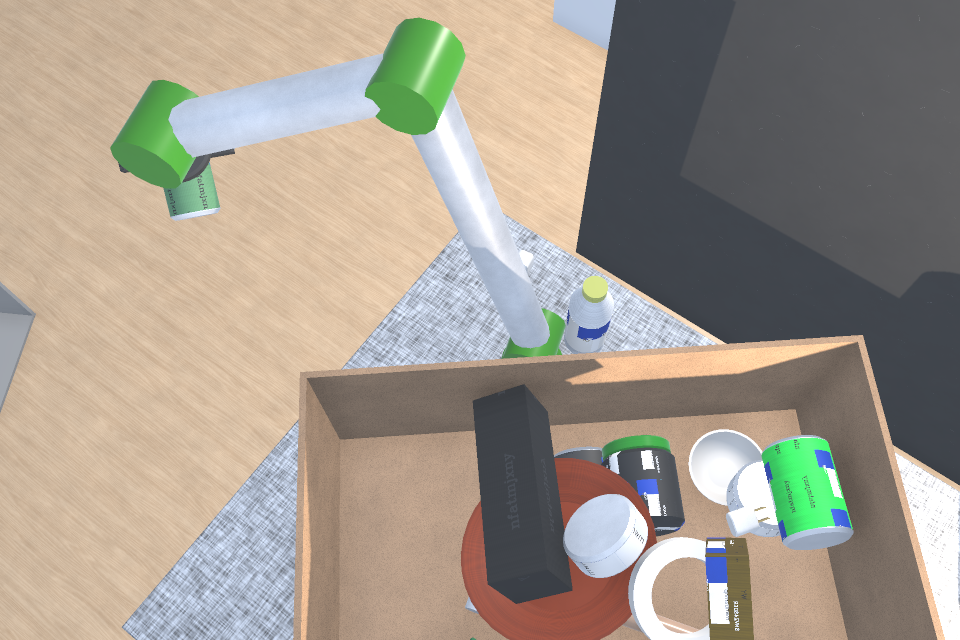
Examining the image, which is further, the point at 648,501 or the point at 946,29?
the point at 946,29

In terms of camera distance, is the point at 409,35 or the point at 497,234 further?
the point at 497,234

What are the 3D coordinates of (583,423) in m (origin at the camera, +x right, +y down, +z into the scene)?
(0.133, 0.133, 1.131)

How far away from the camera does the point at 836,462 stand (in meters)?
1.01

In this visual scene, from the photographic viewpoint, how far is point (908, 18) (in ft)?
3.41

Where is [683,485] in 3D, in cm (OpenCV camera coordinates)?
(25.2, 20.5, 109.5)

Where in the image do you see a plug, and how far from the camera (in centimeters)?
(744, 520), 98.5 centimeters

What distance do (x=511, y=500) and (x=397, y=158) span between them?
53.56 inches

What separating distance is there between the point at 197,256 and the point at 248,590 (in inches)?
44.55

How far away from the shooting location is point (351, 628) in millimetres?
1031

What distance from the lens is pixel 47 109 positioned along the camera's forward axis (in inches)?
86.73

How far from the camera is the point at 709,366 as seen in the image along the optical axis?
976mm

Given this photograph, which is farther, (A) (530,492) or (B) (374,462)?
(B) (374,462)

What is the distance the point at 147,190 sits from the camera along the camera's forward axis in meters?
2.10

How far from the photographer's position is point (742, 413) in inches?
44.60

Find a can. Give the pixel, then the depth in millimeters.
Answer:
(806, 493), 945 millimeters

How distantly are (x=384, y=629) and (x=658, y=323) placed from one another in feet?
1.73

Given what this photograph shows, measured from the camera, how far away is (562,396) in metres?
1.03

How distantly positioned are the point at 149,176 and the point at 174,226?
1380 mm
